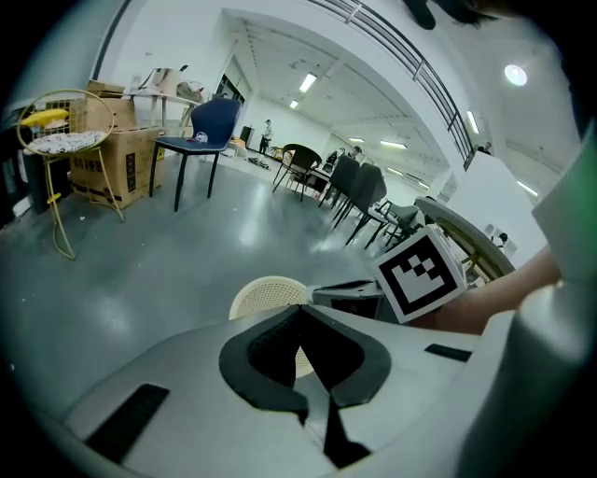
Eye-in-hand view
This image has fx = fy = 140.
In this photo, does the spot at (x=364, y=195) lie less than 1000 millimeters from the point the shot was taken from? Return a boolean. False
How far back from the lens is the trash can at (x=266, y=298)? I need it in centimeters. Roughly 43.1 centimeters
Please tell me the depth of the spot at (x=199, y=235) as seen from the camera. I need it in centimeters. Roughly 76.9 centimeters
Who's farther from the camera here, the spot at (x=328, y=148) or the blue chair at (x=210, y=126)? The spot at (x=328, y=148)
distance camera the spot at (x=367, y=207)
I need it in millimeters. Roughly 1311 millimeters
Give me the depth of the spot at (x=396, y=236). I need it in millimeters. Roughly 2738 millimeters
